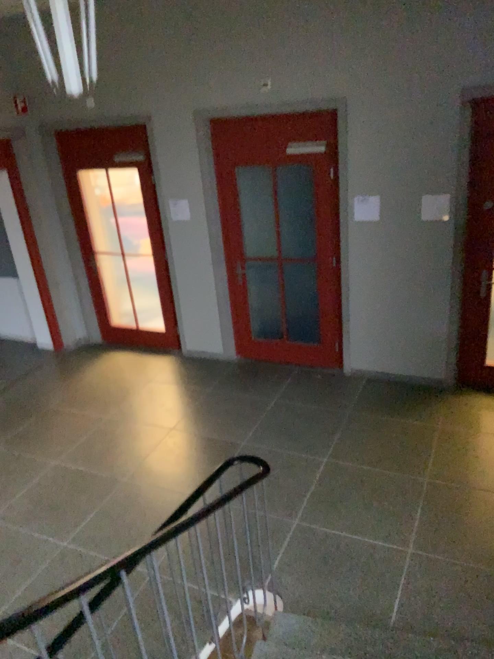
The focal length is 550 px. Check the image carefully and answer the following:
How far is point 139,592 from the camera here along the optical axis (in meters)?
2.80

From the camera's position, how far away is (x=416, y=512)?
3576 mm

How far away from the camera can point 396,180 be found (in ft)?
14.5

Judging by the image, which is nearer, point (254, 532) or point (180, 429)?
point (254, 532)

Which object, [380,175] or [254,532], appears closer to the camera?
[254,532]

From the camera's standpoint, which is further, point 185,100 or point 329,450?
point 185,100

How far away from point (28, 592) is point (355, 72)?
4.23 meters

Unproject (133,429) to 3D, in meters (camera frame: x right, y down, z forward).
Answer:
(-0.98, 0.94, 4.79)

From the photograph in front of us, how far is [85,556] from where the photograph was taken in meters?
3.49

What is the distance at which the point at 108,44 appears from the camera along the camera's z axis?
15.9 feet

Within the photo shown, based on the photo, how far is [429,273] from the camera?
462 cm

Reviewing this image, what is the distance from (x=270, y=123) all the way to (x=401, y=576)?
3600 mm

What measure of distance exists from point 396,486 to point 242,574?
1.37 meters

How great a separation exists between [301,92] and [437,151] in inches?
46.6

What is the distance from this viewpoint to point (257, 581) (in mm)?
2998

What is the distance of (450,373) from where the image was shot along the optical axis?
4.85 m

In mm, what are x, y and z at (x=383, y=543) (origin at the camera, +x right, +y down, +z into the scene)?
(843, 1353, 3377)

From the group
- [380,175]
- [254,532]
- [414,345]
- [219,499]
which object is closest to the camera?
[219,499]

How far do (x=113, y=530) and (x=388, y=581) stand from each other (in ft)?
5.85

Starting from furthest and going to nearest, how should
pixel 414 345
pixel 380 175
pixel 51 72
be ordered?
pixel 414 345 > pixel 380 175 > pixel 51 72

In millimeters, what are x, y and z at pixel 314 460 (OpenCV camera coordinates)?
(511, 1039, 4137)

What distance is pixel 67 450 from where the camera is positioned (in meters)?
4.56

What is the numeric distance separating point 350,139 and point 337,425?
2.32 metres
